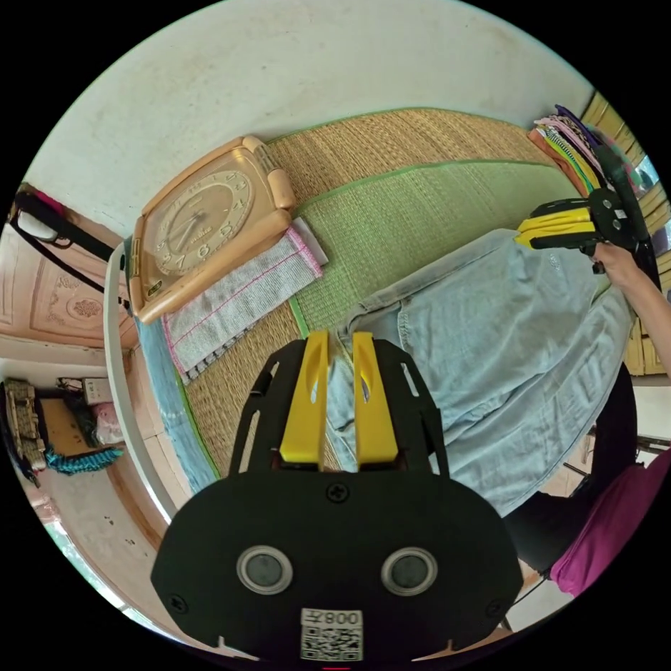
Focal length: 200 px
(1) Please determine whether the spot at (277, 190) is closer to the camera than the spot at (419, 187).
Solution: Yes.
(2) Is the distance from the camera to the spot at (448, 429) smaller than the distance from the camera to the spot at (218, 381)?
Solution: Yes.
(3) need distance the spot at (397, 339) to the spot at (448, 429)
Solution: 20.5 cm.
